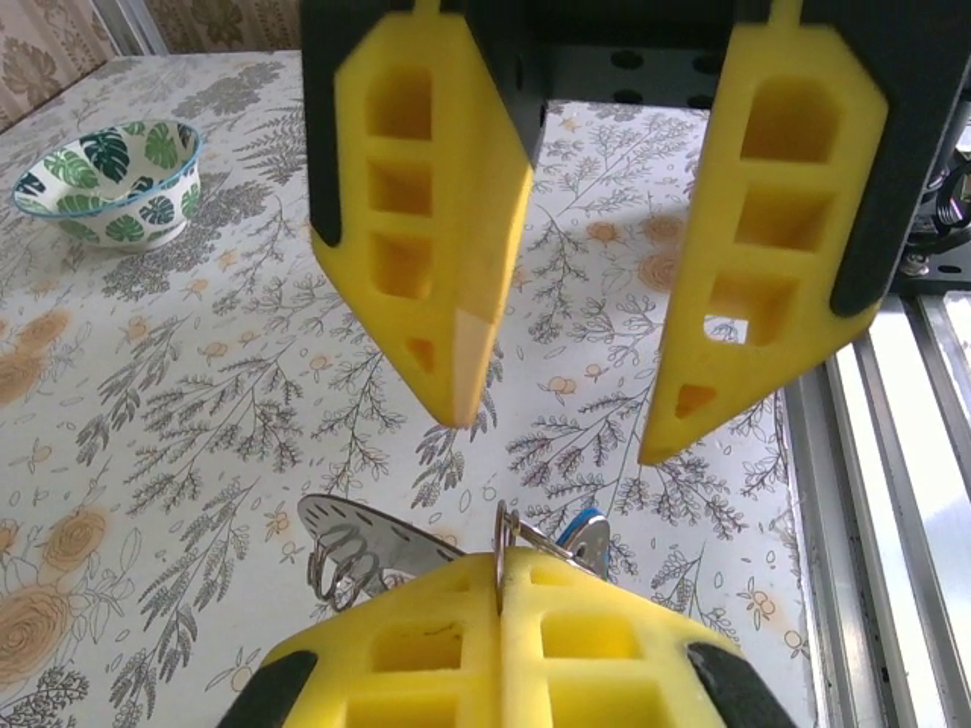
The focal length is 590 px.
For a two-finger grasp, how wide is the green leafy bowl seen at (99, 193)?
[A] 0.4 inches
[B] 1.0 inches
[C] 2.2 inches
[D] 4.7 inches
D
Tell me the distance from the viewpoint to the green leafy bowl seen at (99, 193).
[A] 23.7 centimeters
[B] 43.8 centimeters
B
